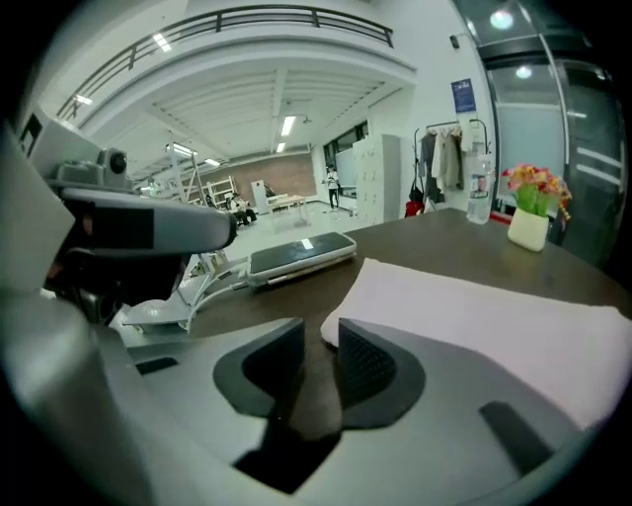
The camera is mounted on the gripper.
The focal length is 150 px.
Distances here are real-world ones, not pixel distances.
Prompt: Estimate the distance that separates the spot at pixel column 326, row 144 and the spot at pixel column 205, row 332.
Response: 6.61 metres

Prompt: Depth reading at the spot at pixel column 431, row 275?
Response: 0.18 metres

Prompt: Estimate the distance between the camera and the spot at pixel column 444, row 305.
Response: 0.13 metres

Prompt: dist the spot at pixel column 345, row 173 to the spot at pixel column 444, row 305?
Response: 5.62 metres

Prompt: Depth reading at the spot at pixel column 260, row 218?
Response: 5.40 metres

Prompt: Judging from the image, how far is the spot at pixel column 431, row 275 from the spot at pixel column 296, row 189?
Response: 6.60 metres

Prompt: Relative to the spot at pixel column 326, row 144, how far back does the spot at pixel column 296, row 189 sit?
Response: 0.93 metres

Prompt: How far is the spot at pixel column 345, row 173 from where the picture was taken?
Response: 4.97 metres

